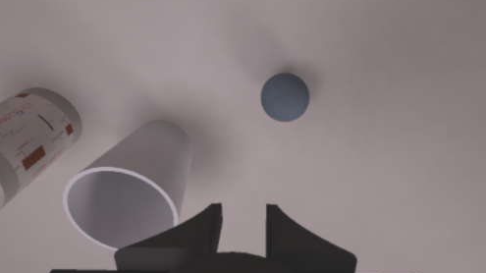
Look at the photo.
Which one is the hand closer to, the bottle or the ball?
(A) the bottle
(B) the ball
(B) the ball
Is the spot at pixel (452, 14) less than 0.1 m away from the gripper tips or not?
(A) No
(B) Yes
(A) No
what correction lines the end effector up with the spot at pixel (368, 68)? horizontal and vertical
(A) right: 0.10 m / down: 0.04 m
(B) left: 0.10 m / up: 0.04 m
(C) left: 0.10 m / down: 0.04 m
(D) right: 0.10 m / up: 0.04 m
(D) right: 0.10 m / up: 0.04 m
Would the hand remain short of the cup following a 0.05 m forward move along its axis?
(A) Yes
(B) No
(A) Yes
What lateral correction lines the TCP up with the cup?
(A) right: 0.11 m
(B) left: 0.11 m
(B) left: 0.11 m
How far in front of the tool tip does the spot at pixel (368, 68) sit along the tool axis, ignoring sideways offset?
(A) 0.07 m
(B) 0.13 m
(B) 0.13 m
